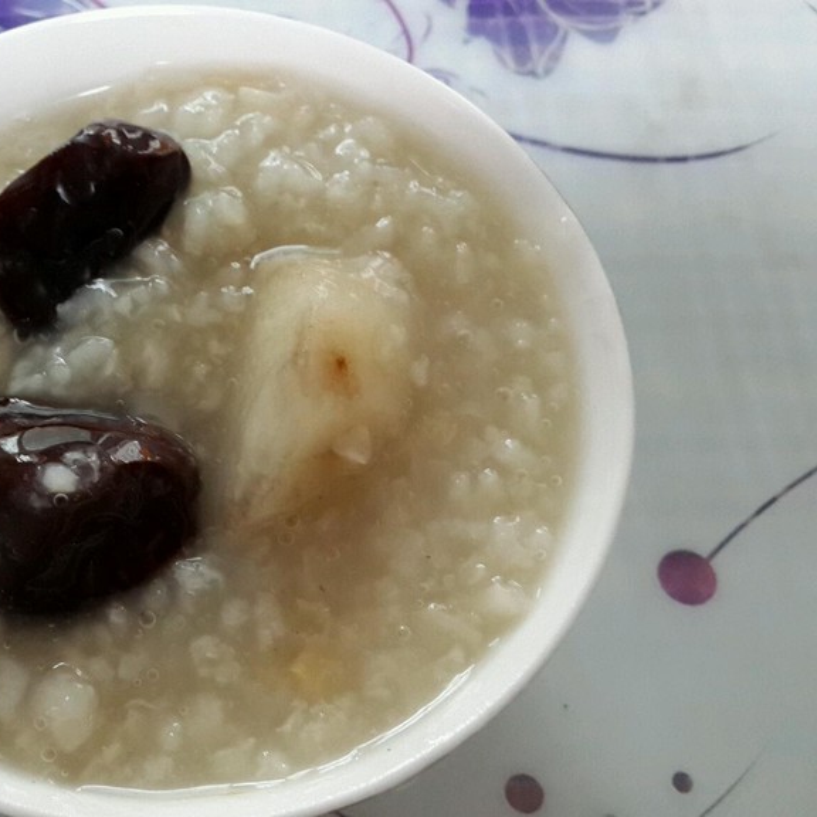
Query: Looking at this photo, is the spot at x=732, y=413 or the red date @ x=51, y=507 farther from where the picture was taken?
Result: The spot at x=732, y=413 is the farther one.
Query: What is the Euclidean distance between the rice porridge @ x=280, y=409 and the red date @ x=51, y=507? Round it.
Result: It comes to 3 cm.
Query: What's the camera's distance to the rice porridge @ x=280, y=409? Round it.
Result: 21 cm.
Query: Depth-wise, the spot at x=91, y=101 or the white yam chunk @ x=319, y=376: which comes first?
Result: The white yam chunk @ x=319, y=376 is the nearer one.
Query: Estimate the real-world distance between the white yam chunk @ x=319, y=376 and the spot at x=732, y=413. Round it.
Result: ~9 cm
